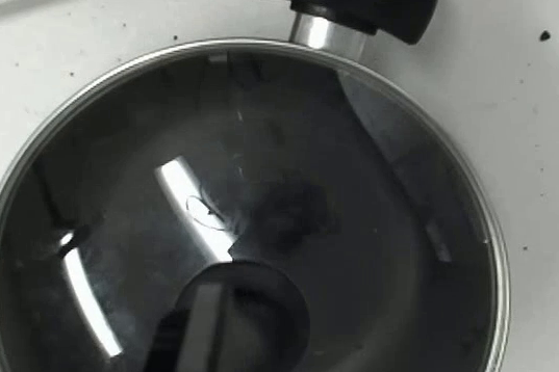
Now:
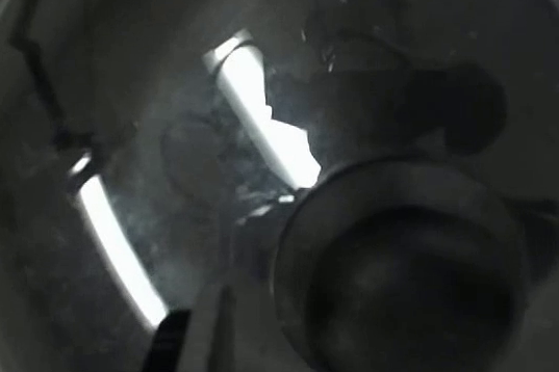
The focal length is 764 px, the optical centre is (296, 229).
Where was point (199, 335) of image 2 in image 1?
on the gripper
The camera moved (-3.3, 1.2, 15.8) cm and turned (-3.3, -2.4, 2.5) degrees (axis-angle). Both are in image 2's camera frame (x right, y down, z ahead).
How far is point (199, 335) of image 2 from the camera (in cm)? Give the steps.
In image 1: it moves with the camera, so can't triangulate
Estimated depth ≈ 13.5 cm
